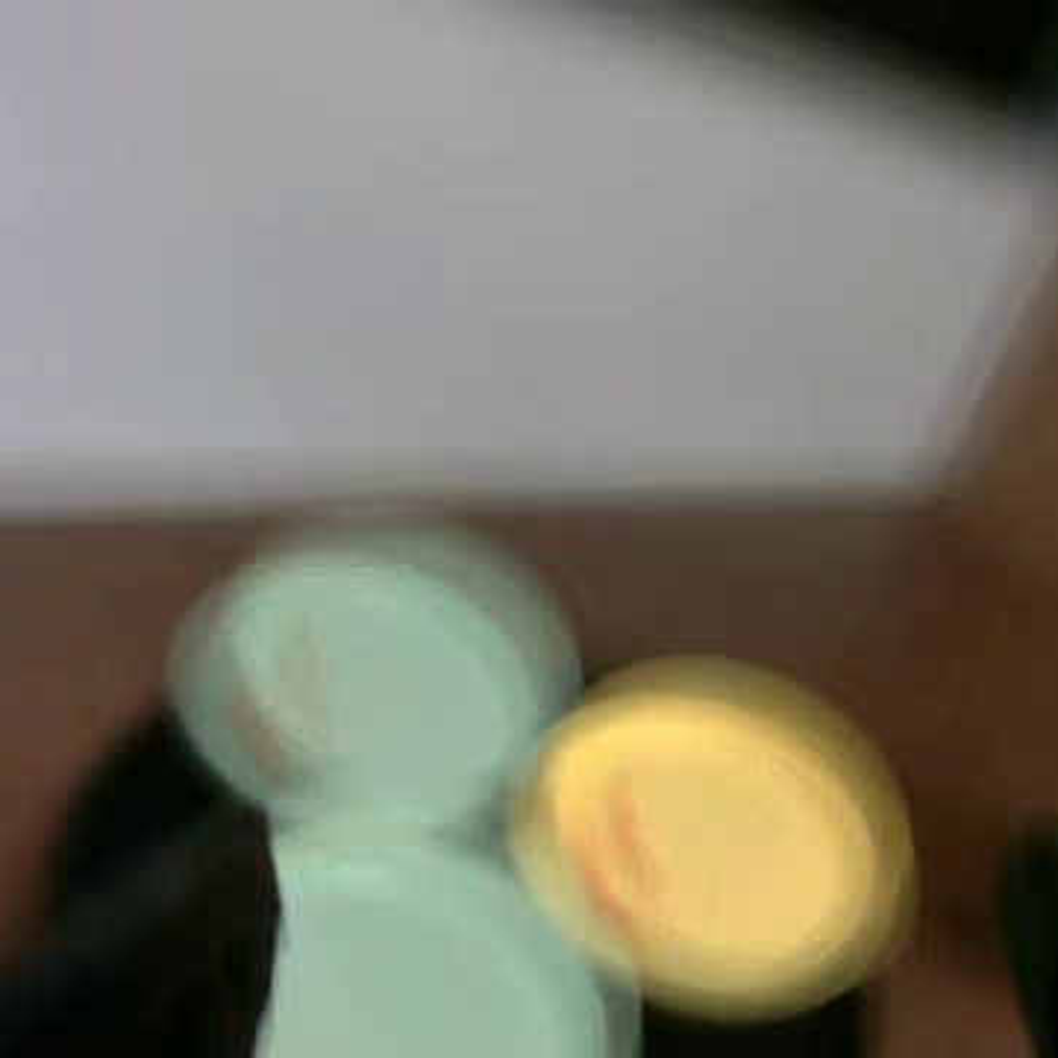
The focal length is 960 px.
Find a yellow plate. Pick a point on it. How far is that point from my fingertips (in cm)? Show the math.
Where the fingertips would meet: at (630, 868), depth: about 9.5 cm
Yellow plate: at (712, 839), depth: about 50.9 cm
Forward = object depth - fingertip depth = 50.9 - 9.5 = 41.4 cm
Right of the fingertips: about 4.0 cm
Down from the fingertips: about 13.1 cm
Total distance = sqrt(forward^2 + right^2 + down^2) = sqrt(41.4^2 + 4.0^2 + 13.1^2) = 43.6 cm
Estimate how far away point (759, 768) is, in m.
0.542
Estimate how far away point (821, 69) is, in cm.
77.0
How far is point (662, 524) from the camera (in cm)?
86.9
